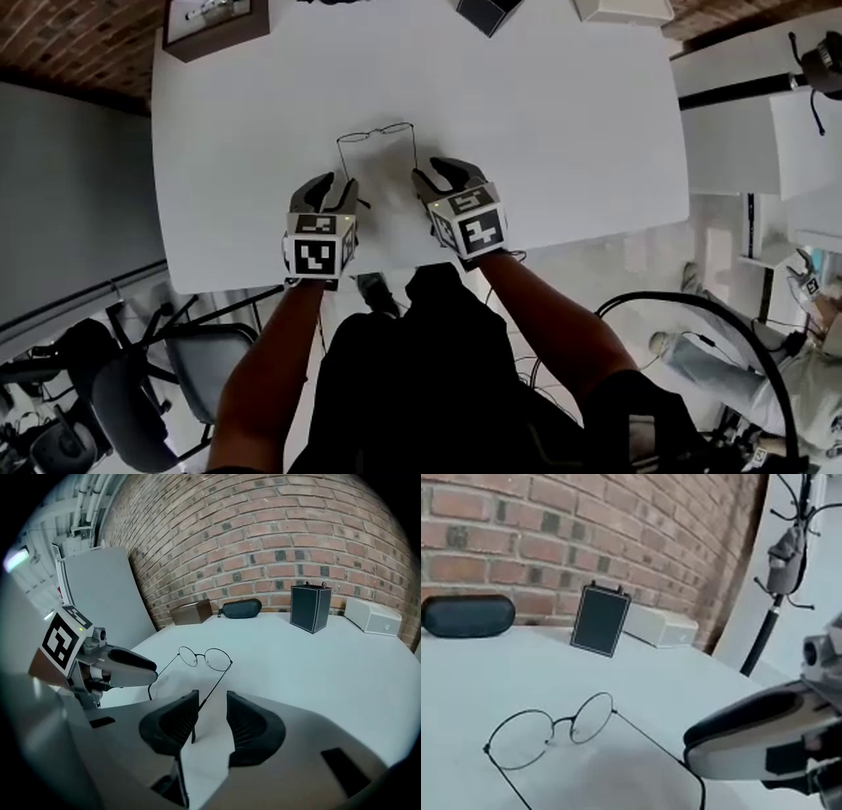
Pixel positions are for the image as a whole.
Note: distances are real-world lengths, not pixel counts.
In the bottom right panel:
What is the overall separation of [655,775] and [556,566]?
0.48 m

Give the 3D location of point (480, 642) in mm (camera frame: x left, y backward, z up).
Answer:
(243, -335, 10)

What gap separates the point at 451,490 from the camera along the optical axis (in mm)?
304

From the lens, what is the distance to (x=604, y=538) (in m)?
0.61

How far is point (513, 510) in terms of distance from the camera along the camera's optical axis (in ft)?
1.33

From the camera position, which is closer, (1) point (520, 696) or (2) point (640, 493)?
(1) point (520, 696)

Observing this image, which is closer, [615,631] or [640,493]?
[615,631]

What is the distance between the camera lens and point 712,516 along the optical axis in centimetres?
99.0

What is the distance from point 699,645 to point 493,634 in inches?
47.11

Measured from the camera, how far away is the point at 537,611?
53.0 centimetres

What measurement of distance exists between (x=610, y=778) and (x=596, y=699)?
0.13m

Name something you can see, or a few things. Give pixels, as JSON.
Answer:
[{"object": "glasses", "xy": [549, 727]}]

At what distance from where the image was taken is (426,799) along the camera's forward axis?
0.281ft

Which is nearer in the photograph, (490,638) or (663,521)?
(490,638)

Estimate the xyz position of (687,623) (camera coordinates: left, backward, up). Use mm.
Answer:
(-177, -791, 59)

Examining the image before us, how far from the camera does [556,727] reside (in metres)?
0.21

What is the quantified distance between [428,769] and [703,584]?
1.18 metres

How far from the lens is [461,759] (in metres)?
0.13
